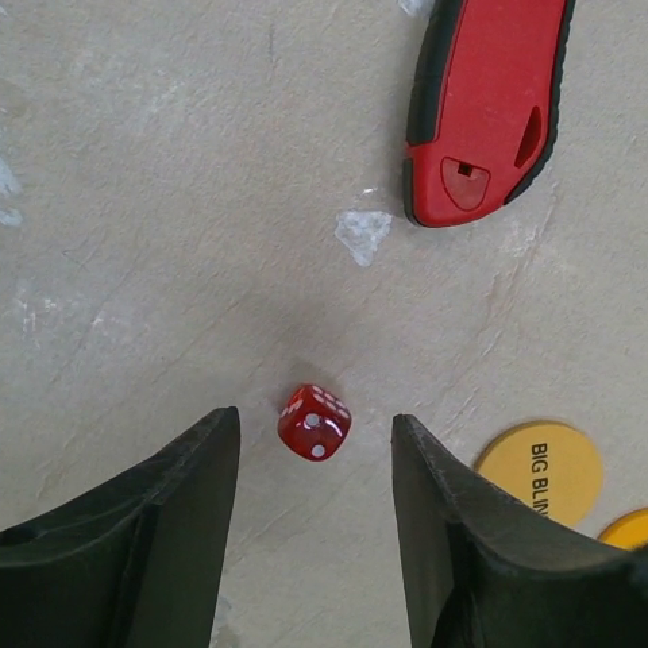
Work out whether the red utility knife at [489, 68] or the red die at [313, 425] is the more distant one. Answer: the red die
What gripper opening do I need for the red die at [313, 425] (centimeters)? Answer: 2.0 cm
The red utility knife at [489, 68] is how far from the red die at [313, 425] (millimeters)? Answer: 110 mm
